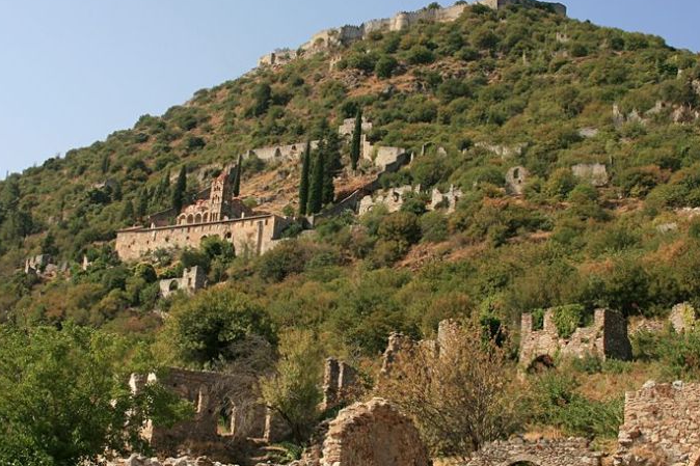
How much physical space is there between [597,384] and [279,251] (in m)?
49.7

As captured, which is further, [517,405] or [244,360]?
[244,360]

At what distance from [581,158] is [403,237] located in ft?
56.8

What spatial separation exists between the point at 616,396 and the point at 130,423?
1492 centimetres

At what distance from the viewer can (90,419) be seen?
1950 centimetres

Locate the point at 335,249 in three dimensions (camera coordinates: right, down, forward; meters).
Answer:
(-1.23, 1.46, 75.94)

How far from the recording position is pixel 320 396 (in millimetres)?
31446

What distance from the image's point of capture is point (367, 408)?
46.8ft

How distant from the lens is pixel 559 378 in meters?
31.2

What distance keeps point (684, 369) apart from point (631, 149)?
48.2 m

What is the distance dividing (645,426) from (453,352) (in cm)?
1208

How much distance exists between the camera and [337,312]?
52.5m

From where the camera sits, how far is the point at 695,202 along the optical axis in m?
58.7

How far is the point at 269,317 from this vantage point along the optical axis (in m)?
48.7

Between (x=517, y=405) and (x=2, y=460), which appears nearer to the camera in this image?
(x=2, y=460)

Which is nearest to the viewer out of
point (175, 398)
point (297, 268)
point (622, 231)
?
point (175, 398)

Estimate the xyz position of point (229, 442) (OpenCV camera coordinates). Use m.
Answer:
(-3.93, 6.82, 27.99)

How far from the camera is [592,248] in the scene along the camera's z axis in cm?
5434

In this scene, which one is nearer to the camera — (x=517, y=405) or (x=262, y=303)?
(x=517, y=405)

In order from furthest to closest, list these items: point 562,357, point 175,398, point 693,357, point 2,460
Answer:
point 562,357 → point 693,357 → point 175,398 → point 2,460

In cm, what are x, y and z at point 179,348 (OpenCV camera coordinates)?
(-833, 562, 4211)

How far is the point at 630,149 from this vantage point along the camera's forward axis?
75.2 metres

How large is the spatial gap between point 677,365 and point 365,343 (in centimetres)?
1891
